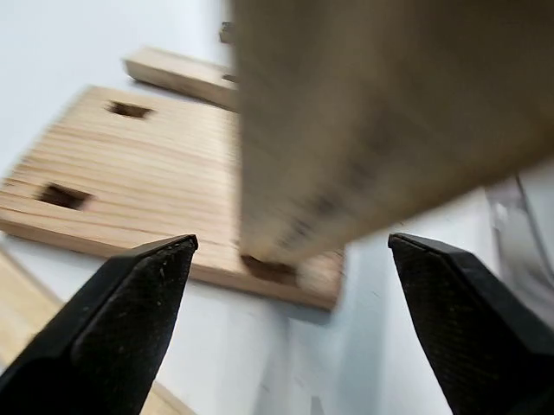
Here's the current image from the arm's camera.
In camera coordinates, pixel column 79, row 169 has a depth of 17 centimeters.
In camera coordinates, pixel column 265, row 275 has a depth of 15 centimeters.
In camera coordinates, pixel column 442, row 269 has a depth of 7 centimeters.
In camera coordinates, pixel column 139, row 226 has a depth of 16 centimeters.
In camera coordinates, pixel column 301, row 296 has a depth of 15 centimeters.
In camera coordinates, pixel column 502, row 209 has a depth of 21 centimeters.
